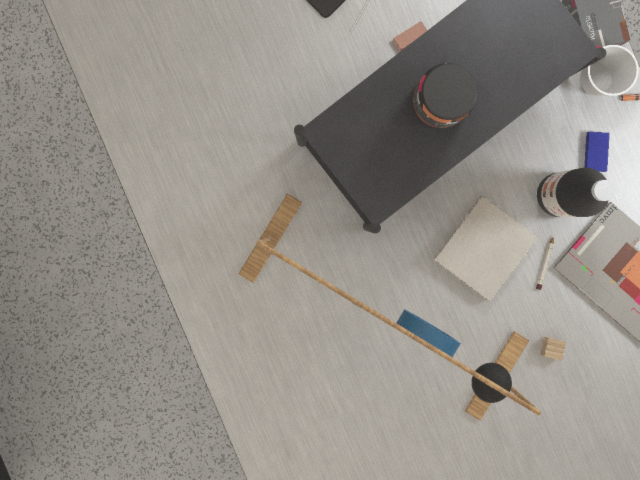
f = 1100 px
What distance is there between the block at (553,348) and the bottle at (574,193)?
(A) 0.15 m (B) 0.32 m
B

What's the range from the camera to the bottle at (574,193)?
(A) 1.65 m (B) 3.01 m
A

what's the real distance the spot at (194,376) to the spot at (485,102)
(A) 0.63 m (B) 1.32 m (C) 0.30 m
B

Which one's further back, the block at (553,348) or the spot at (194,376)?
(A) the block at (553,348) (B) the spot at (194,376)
B

